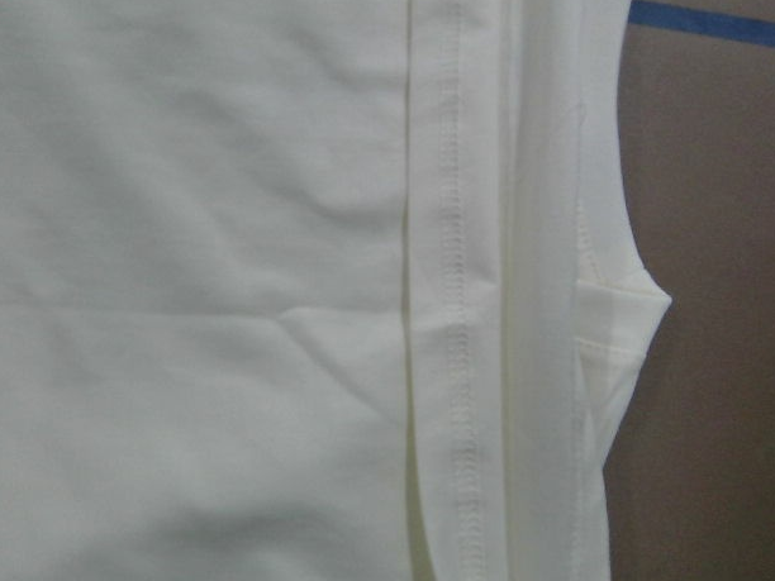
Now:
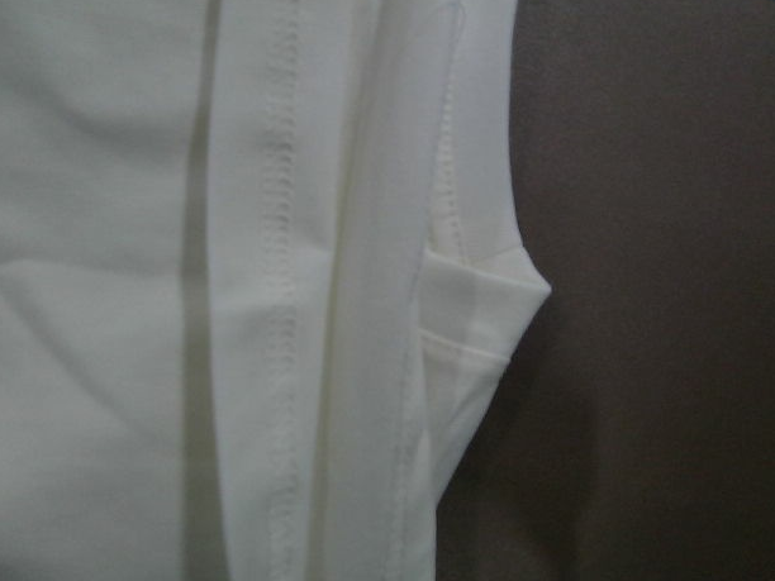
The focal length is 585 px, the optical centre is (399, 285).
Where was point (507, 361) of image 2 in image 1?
[644, 356]
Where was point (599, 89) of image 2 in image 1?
[689, 143]
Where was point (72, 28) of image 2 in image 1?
[316, 150]
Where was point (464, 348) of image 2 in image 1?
[609, 348]
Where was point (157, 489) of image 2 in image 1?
[398, 463]
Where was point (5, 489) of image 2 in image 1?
[299, 466]
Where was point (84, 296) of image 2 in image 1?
[338, 330]
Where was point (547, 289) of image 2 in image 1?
[668, 299]
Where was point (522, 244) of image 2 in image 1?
[644, 267]
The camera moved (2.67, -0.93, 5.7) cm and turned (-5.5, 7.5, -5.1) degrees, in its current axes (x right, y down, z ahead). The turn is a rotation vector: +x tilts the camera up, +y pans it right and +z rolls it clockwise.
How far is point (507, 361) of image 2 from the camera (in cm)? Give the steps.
Match in image 1: (644, 356)
Lens distortion: small
Corrected for the turn = (644, 356) rotated by (5.5, -7.5, 5.1) degrees = (552, 315)
Shift in y = 315 - 361 = -46 px
Pixels from centre = 315 - 285 = 30 px
Depth = (focal length * move down - pixels from centre * move ahead) / shift = (585 * (-0.93) - 30 * 5.7) / (-46) = (-544.05 - 171) / (-46) = -715.05 / (-46) = 15.5 cm
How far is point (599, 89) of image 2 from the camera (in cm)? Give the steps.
Match in image 1: (689, 143)
Lens distortion: small
Corrected for the turn = (689, 143) rotated by (5.5, -7.5, 5.1) degrees = (618, 114)
Shift in y = 114 - 89 = 25 px
Pixels from centre = 114 - 285 = -171 px
Depth = (focal length * move down - pixels from centre * move ahead) / shift = (585 * (-0.93) - (-171) * 5.7) / 25 = (-544.05 - (-974.7)) / 25 = 430.65 / 25 = 17.2 cm
